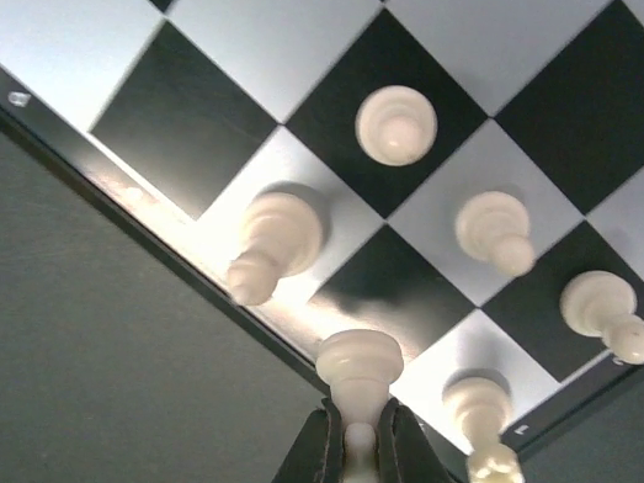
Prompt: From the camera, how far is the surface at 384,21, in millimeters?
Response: That's 97 millimeters.

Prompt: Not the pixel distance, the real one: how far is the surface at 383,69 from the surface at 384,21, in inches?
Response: Approximately 0.4 inches.

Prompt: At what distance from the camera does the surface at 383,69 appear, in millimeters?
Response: The surface at 383,69 sits about 100 millimeters away.

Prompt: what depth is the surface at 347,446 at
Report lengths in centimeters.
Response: Depth: 8.0 centimeters.

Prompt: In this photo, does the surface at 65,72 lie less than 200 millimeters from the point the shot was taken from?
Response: Yes

